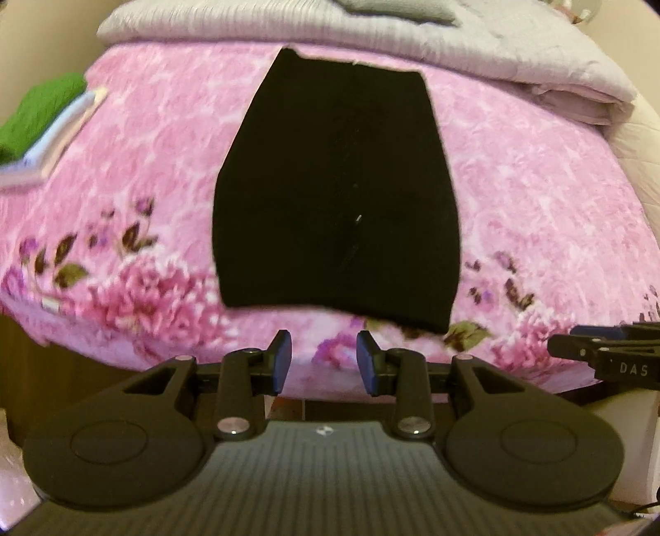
Operator: Kindly provide the distance between the black garment seen at (x=333, y=197) and the pink floral bedspread seen at (x=537, y=197). (Unit: centimetres) Tell me briefly.
Robot: Looks like 48.0 centimeters.
Operator: How far is the spot at (x=204, y=158) to the grey quilt seen at (x=495, y=54)? (Unit: centimetres) Tell me briefly.
Robot: Roughly 89.0 centimeters.
Operator: what's the gap in depth from the spot at (x=379, y=343) to the pink floral bedspread seen at (x=537, y=197)
(Unit: centimetres) Tell me briefly.
Robot: Estimated 16.7 centimeters.
Operator: Answer this for the image: the black garment seen at (x=333, y=197) closer to the camera than the grey quilt seen at (x=495, y=54)?
Robot: yes
Operator: Is the spot at (x=555, y=326) more than 70 centimeters from where the picture was taken?
Robot: no
